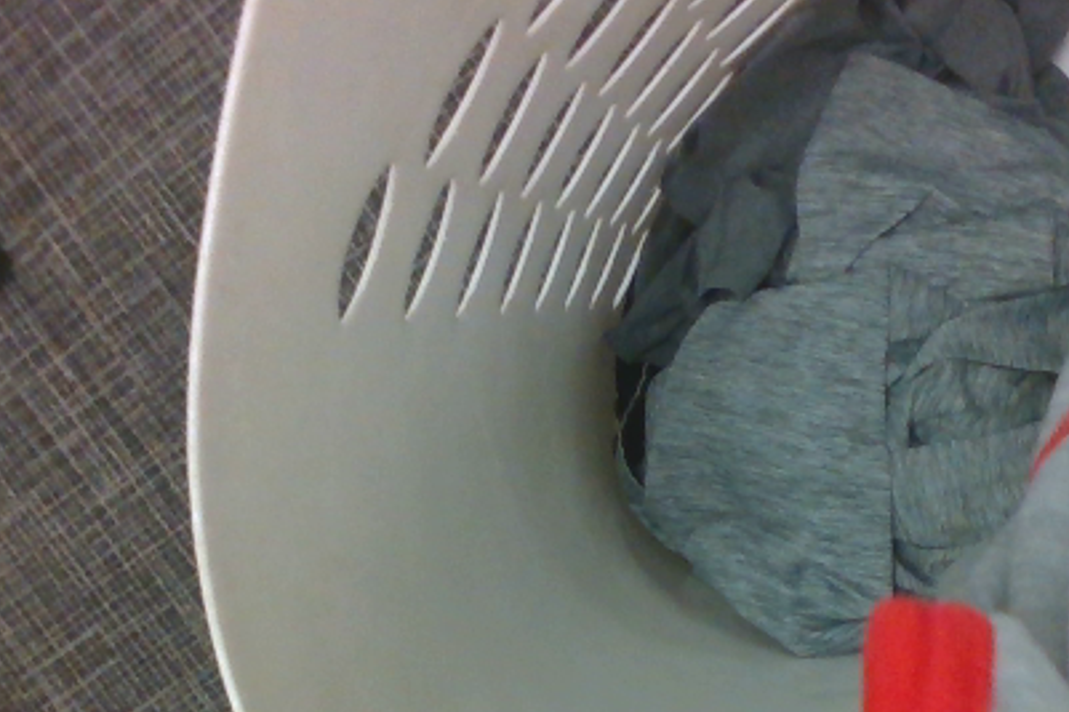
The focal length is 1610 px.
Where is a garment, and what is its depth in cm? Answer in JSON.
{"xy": [841, 422], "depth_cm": 82.1}
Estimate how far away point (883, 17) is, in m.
0.800
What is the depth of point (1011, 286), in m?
0.803
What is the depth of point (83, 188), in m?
1.029
